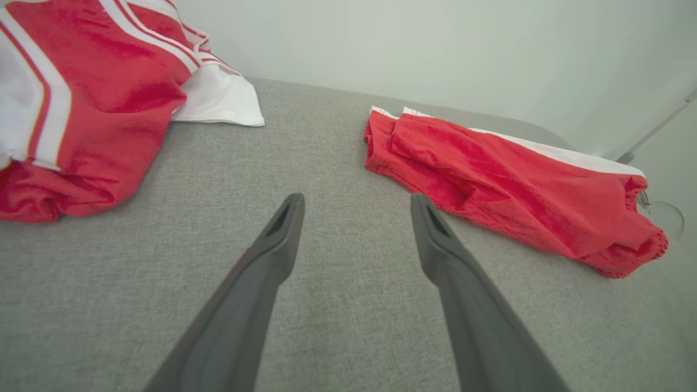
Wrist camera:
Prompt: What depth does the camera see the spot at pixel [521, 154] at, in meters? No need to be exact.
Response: 0.27 meters

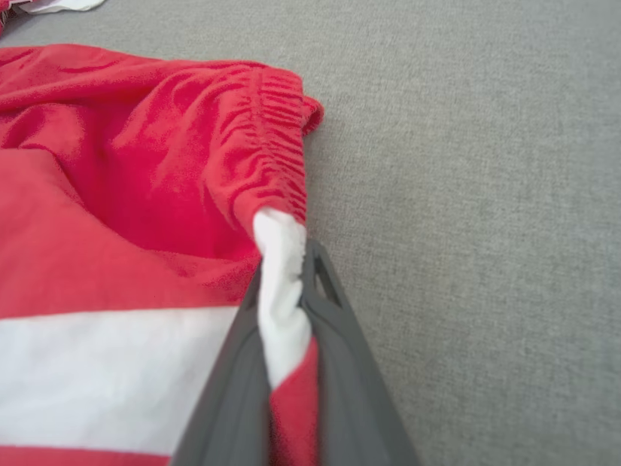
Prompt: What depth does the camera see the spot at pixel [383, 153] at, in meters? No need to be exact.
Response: 0.17 meters

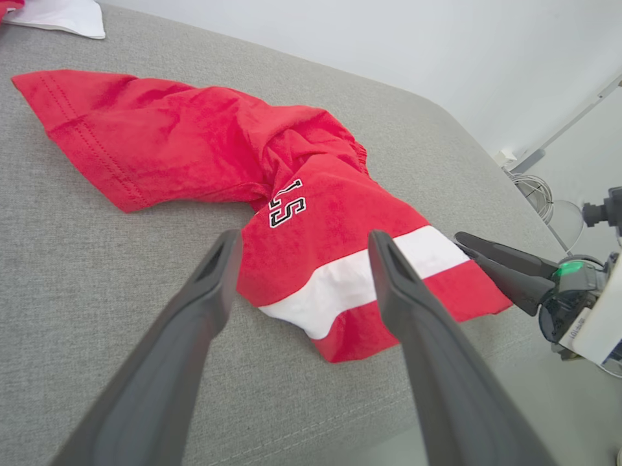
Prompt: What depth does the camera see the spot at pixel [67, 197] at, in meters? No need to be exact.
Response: 0.18 meters

